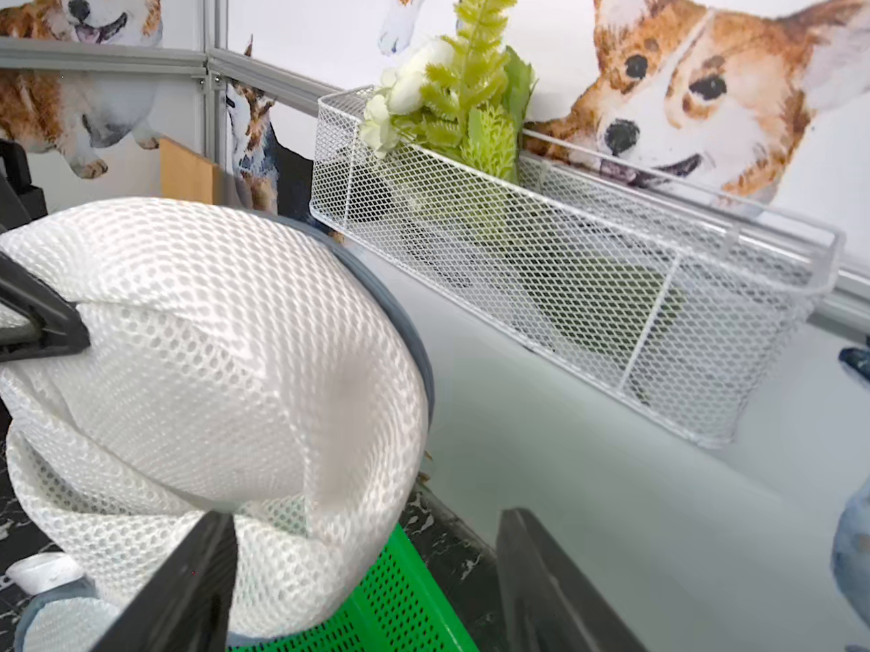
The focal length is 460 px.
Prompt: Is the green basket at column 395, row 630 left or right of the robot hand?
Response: Right.

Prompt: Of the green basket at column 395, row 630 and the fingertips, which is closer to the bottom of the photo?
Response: The green basket at column 395, row 630.

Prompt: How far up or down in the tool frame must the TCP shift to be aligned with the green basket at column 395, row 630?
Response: Down 39.3 centimeters.

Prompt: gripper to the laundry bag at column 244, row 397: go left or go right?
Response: Left.

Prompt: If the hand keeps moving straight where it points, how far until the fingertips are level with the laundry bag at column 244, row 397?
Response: Approximately 4.3 centimeters.

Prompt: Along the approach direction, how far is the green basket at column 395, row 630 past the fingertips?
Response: Approximately 18.6 centimeters.

